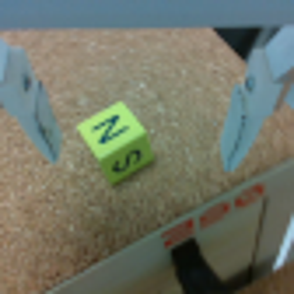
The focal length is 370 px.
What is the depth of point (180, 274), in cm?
27.3
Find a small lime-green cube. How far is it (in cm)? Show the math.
Position in the image: (120, 145)
Opposite edges: (102, 114), (134, 168)
Size in pixels = √((134 − 102)² + (168 − 114)²) = 63 px
Actual size ≈ 4.1 cm
Distance = focal length × actual size / size in pixels = 370 × 4.1 / 63 = 24.1 cm
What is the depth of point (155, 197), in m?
0.236
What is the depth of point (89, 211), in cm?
23.9
